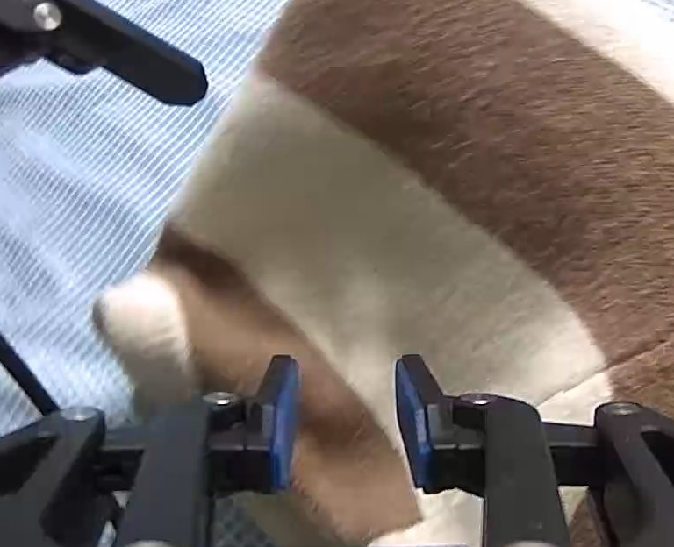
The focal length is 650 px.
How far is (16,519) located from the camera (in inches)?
2.51

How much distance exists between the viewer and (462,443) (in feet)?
0.33

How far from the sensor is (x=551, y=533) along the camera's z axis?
0.213ft

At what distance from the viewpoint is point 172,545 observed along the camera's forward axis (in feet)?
0.21

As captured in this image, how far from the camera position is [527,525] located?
67mm

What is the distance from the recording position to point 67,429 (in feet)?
0.28

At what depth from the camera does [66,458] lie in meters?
0.08

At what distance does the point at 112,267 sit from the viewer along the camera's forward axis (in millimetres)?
354

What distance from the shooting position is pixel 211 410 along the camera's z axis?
0.10m
